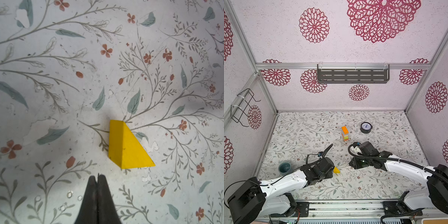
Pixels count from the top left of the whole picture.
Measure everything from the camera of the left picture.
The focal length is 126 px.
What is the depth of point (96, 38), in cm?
14.1
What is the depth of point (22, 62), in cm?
11.6
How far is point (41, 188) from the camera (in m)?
0.12
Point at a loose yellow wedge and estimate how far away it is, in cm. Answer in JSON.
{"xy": [127, 147], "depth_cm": 11.8}
